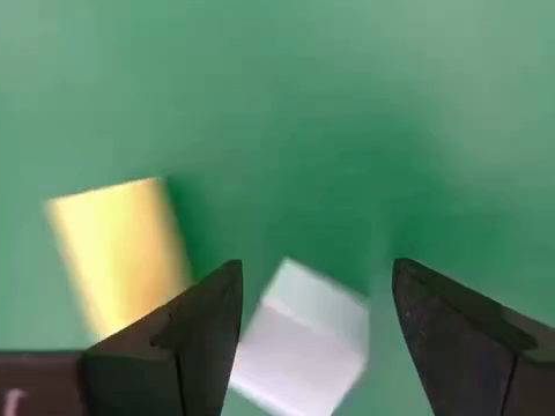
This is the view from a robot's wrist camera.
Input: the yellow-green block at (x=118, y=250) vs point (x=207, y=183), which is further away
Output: point (x=207, y=183)
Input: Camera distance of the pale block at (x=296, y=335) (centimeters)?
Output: 10.6 centimeters
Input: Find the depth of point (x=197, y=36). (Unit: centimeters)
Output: 12.4 centimeters
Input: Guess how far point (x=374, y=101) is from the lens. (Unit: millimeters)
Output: 111 millimeters
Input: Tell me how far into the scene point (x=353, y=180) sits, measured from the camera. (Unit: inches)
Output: 4.7 inches
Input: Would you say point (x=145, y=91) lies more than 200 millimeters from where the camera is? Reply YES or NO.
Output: NO
